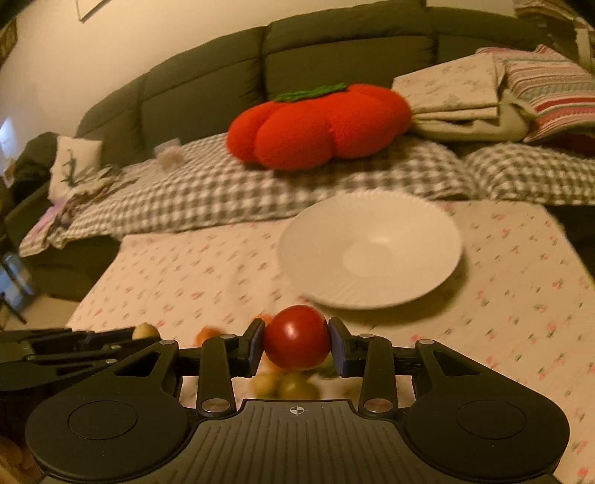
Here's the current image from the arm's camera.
| the spot at pixel [116, 313] depth (from camera) | 35.7 centimeters |
| lens-to-spot at pixel [313, 236] distance | 35.5 centimeters |
| the spot at pixel [219, 112] distance from lens | 86.5 centimeters |
